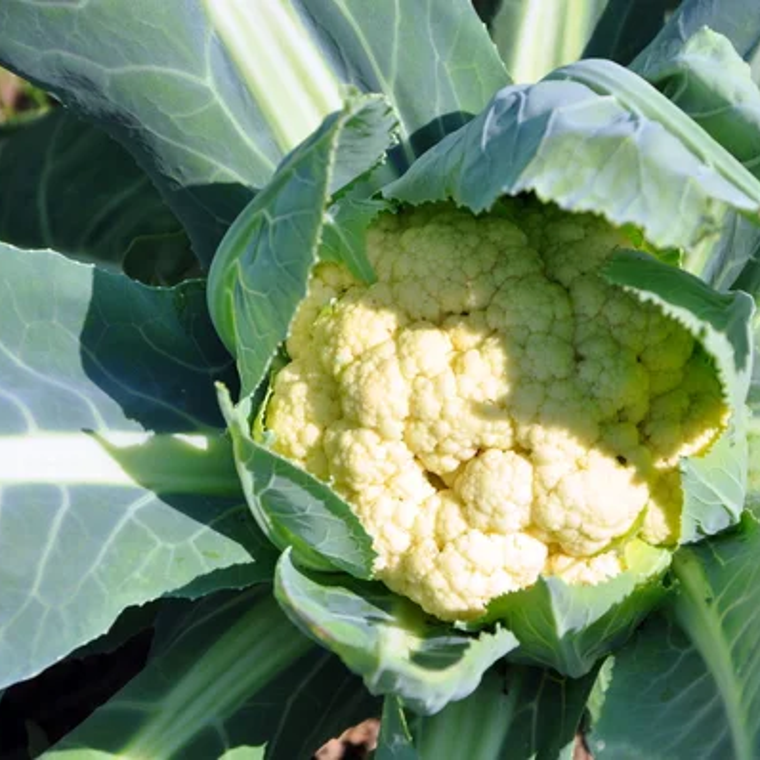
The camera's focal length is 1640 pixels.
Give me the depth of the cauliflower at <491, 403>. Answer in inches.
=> 24.0 in
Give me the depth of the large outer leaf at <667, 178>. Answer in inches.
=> 21.0 in
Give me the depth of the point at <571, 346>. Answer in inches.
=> 24.3 in
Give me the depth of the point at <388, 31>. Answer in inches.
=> 27.0 in
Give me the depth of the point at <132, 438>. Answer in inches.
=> 25.2 in
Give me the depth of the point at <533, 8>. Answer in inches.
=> 31.1 in
